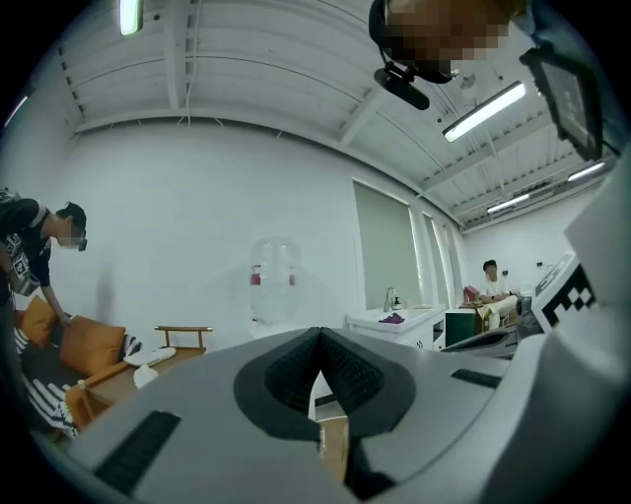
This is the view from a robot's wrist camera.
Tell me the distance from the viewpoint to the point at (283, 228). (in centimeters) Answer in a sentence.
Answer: In this image, the depth of the point at (283, 228) is roughly 118.3 cm.
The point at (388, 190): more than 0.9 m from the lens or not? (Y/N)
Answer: Y
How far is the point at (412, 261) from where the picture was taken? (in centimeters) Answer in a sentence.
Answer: From the lens, the point at (412, 261) is about 198.9 cm away.
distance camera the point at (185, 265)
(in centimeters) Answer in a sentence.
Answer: The distance from the camera to the point at (185, 265) is 82.7 cm.
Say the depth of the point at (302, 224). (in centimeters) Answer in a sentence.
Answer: The point at (302, 224) lies at roughly 126.6 cm from the camera.
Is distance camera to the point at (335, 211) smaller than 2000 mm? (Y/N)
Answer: Y
